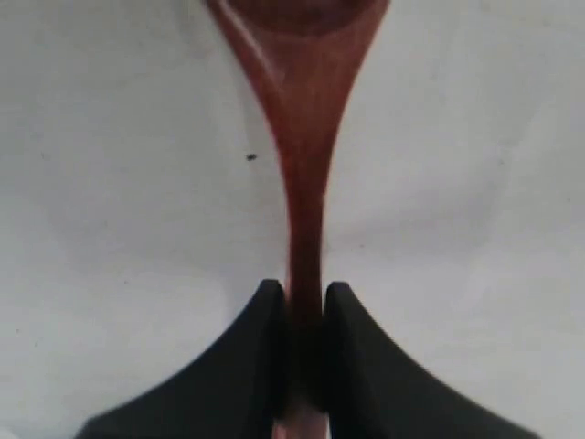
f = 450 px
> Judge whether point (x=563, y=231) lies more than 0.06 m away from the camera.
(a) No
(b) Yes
(b)
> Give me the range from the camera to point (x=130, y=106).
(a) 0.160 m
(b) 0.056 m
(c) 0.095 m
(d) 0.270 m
(c)
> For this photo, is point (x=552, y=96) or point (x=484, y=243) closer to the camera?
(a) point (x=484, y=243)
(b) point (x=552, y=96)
(b)
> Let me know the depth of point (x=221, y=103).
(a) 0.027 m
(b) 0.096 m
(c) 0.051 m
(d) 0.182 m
(b)
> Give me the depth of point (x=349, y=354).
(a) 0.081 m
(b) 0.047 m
(a)
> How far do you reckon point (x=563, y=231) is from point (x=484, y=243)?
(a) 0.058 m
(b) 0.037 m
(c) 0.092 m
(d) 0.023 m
(d)
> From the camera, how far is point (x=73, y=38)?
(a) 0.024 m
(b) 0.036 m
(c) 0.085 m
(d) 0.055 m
(c)
